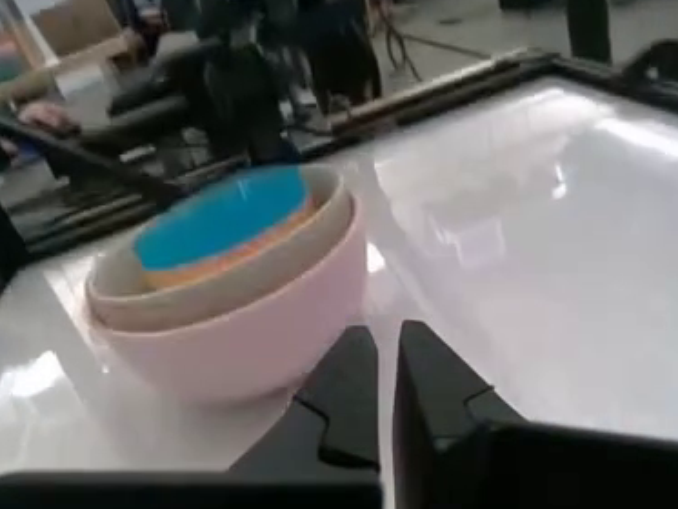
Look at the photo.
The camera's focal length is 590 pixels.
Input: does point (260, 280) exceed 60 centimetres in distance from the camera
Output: no
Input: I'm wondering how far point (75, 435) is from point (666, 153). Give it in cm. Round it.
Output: I get 44 centimetres.
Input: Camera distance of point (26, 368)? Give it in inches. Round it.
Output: Its depth is about 16 inches.
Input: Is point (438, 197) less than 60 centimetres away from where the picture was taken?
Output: yes
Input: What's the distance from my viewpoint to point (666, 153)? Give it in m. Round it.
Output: Point (666, 153) sits about 0.44 metres away.
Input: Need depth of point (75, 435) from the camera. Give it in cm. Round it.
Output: The camera is 34 centimetres from point (75, 435).
